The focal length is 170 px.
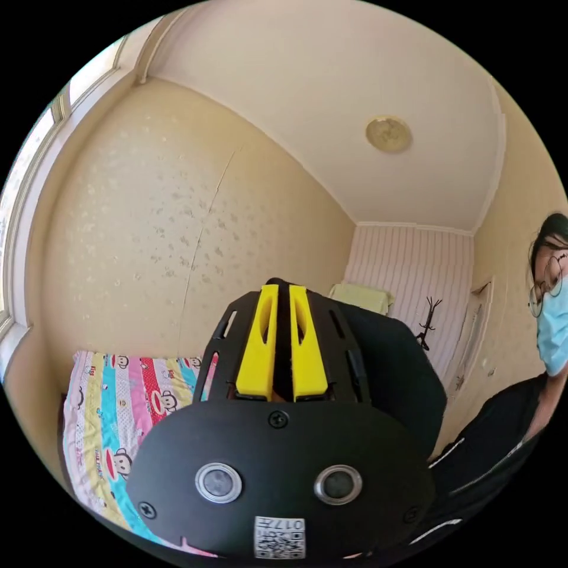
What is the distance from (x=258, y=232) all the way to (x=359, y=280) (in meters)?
1.847

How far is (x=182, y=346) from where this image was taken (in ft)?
4.612

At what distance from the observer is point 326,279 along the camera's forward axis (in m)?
2.645

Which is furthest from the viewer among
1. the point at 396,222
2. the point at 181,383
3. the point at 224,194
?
the point at 396,222

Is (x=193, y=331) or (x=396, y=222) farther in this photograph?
(x=396, y=222)

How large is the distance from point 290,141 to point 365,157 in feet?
3.043

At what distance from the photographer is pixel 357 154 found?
4.892 ft

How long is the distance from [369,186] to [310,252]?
4.275ft

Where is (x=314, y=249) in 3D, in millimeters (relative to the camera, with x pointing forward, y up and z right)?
(2327, 551, 390)

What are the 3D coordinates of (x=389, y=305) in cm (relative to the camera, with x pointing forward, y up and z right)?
(224.4, -26.4, 153.9)

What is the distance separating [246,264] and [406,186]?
2.312m

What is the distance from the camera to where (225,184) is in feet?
4.538

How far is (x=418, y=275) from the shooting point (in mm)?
2041

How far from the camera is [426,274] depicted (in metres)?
1.960

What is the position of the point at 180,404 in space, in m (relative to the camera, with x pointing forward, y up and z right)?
(0.844, -0.810, -0.743)

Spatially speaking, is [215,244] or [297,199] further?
[297,199]

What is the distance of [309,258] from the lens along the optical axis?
7.548 ft

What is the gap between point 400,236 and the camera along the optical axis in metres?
2.338

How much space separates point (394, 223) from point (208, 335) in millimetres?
3266

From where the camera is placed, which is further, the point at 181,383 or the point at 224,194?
the point at 224,194

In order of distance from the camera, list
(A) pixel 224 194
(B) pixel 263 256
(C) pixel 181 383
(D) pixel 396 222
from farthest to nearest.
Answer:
(D) pixel 396 222 > (B) pixel 263 256 > (A) pixel 224 194 > (C) pixel 181 383

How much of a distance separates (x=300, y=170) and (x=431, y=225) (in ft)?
7.647

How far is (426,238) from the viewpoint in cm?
205.5
